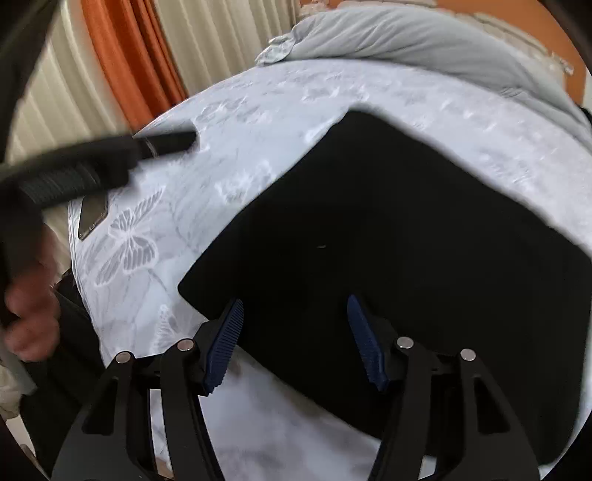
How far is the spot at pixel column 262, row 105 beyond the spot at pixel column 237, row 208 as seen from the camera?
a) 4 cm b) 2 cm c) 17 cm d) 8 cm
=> c) 17 cm
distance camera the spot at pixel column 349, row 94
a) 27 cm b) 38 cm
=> b) 38 cm
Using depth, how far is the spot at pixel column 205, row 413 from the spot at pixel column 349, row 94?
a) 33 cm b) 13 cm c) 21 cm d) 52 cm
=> d) 52 cm
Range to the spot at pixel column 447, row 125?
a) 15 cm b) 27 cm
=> b) 27 cm
